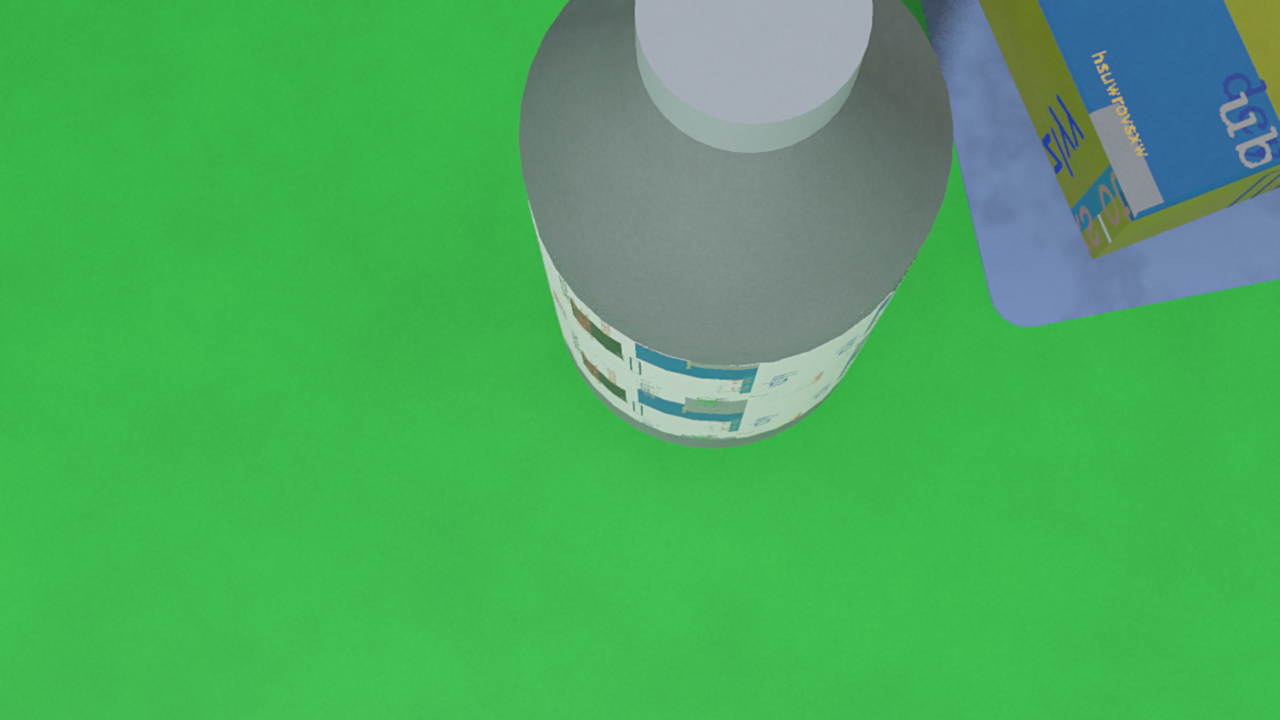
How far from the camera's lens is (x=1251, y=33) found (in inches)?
15.17

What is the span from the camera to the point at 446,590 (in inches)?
16.04

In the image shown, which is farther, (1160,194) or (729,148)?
(1160,194)

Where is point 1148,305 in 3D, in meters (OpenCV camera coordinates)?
(0.110, -0.012, 0.417)

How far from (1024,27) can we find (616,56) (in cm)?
15.8

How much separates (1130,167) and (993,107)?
0.164ft

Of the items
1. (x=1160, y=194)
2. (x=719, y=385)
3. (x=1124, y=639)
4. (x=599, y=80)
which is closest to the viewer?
(x=599, y=80)

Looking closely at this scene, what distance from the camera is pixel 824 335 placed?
0.299m

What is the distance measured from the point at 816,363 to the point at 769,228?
60 mm

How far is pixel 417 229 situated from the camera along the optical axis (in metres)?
0.421

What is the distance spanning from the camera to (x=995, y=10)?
41.7cm

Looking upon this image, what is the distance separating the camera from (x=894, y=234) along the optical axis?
0.938ft

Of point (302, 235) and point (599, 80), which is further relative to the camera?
point (302, 235)

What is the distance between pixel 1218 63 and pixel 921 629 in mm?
130

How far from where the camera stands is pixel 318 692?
404mm

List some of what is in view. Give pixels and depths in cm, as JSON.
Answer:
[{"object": "bottle", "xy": [729, 198], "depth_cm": 26.7}]

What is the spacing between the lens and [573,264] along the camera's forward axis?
0.956 feet

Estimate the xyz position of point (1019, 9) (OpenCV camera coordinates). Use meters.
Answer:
(0.079, -0.073, 0.401)
